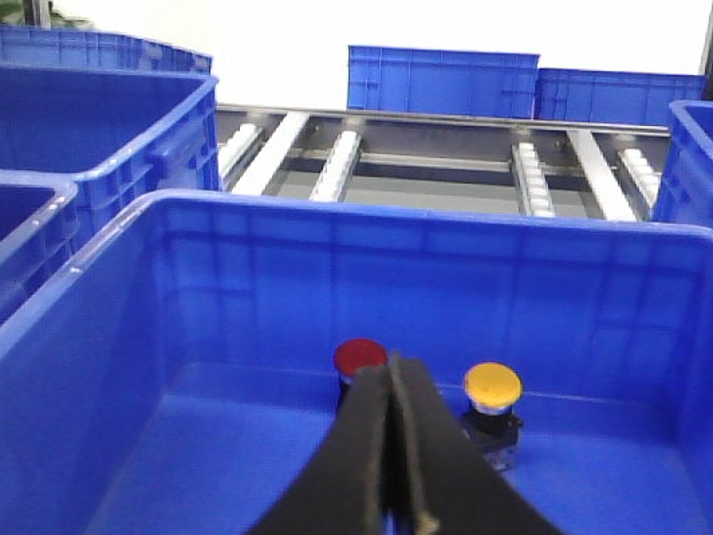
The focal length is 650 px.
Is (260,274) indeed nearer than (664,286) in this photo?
No

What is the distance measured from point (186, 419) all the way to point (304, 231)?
167mm

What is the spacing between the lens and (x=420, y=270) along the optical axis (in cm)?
48.4

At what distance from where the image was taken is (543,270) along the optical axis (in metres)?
0.468

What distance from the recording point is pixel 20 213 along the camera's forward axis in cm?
50.5

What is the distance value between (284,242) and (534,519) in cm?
42.7

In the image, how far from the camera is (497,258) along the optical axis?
469 millimetres

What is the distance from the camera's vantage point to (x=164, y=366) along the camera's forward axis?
0.526 meters

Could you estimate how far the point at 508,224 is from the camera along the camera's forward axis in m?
0.454

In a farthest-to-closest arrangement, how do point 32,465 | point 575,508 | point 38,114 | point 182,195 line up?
1. point 38,114
2. point 182,195
3. point 575,508
4. point 32,465

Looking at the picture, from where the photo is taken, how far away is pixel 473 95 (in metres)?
1.334

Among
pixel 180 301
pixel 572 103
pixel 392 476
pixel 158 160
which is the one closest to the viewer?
pixel 392 476

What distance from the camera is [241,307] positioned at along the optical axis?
52.5 cm

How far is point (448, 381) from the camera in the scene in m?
0.530

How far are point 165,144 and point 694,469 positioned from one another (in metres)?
0.510

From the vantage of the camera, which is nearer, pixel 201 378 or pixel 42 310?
pixel 42 310

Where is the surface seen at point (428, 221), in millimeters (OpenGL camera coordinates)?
(51, 32, -462)

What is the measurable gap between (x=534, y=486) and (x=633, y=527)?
0.065 metres

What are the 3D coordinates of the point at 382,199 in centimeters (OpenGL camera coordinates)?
(4.0, 10.5, -100.2)

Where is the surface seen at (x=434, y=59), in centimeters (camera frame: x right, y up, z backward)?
(16.0, 42.5, -132.0)

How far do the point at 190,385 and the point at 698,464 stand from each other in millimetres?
376

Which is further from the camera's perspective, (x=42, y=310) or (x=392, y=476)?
(x=42, y=310)

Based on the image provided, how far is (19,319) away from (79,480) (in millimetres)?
114
